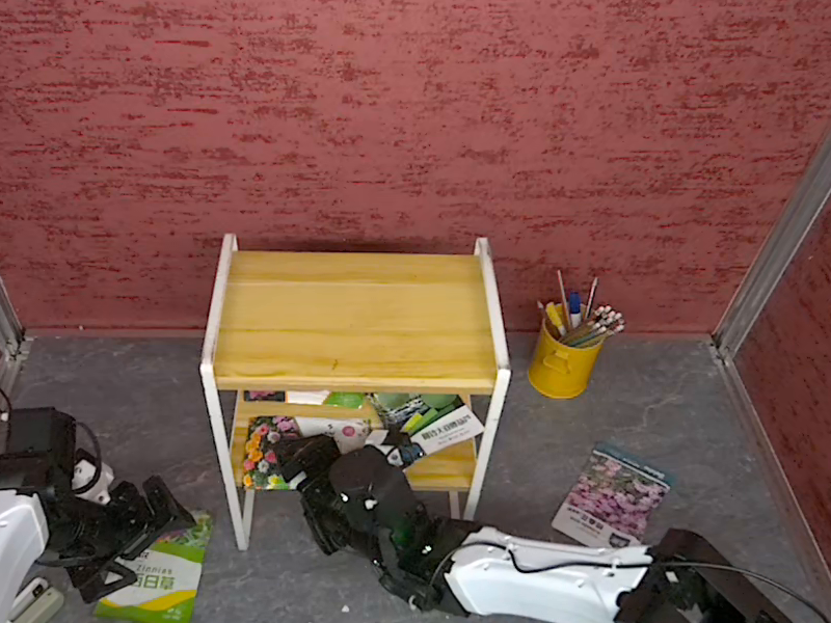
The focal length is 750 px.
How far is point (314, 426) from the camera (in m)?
0.91
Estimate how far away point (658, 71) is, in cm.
92.6
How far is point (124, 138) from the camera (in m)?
1.00
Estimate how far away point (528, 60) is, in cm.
91.1
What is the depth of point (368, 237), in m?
1.12
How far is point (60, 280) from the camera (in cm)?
119.3
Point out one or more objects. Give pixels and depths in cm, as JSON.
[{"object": "yellow pen cup", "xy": [565, 360], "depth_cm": 108.8}]
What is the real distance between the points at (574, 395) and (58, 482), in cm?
78.9
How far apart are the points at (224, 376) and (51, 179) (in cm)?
50.9
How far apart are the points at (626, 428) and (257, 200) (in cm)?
64.0
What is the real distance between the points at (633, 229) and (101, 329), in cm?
85.1
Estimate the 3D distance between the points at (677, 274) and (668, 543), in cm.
77.7
